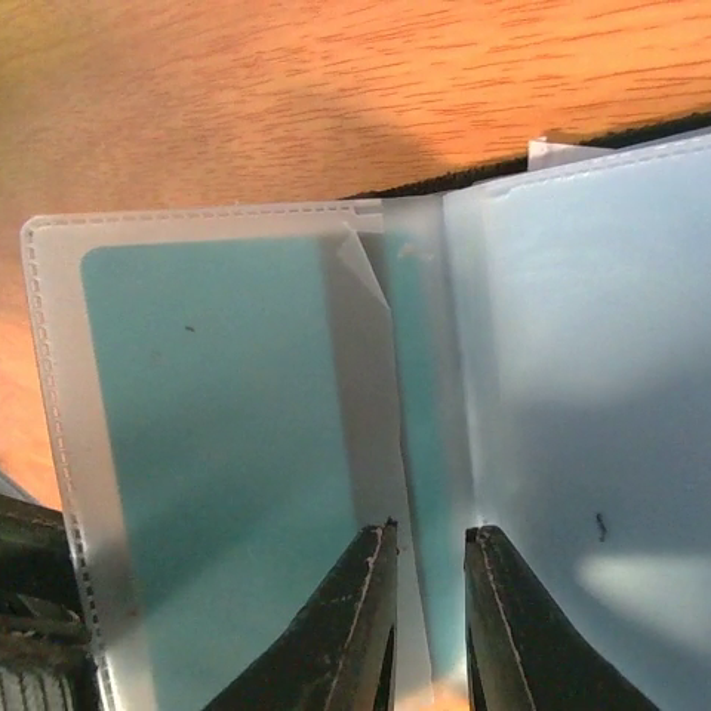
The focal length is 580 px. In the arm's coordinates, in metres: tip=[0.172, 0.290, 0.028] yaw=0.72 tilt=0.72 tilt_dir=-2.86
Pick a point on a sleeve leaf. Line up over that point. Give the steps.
Sleeve leaf: at (422, 446)
Going straight down, the gripper lands at: (465, 535)
Gap right in the image: about -0.007 m
Gap up in the image: about 0.016 m
Image right, in the arm's axes = (cos(yaw), sin(yaw)) = (cos(0.72), sin(0.72)) = (0.752, 0.659)
Image up, in the arm's axes = (-sin(yaw), cos(yaw)) = (-0.659, 0.752)
Move = gap right * image right + gap up * image up = -0.007 * (0.752, 0.659) + 0.016 * (-0.659, 0.752) = (-0.016, 0.007) m
New position = tip + move = (0.172, 0.290) + (-0.016, 0.007) = (0.156, 0.297) m
Distance to move = sqrt((-0.016)^2 + 0.007^2) = 0.017 m
Lined up already (within 0.02 m)? 0.017 < 0.02, so yes
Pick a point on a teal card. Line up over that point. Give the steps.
Teal card: at (211, 446)
Going straight down, the gripper lands at: (465, 535)
Gap right in the image: about -0.021 m
Gap up in the image: about 0.021 m
Image right, in the arm's axes = (cos(yaw), sin(yaw)) = (cos(0.72), sin(0.72)) = (0.752, 0.659)
Image up, in the arm's axes = (-sin(yaw), cos(yaw)) = (-0.659, 0.752)
Move = gap right * image right + gap up * image up = -0.021 * (0.752, 0.659) + 0.021 * (-0.659, 0.752) = (-0.030, 0.002) m
New position = tip + move = (0.172, 0.290) + (-0.030, 0.002) = (0.142, 0.292) m
Distance to move = sqrt((-0.030)^2 + 0.002^2) = 0.030 m
Lined up already (within 0.02 m)? 0.030 >= 0.02, so no
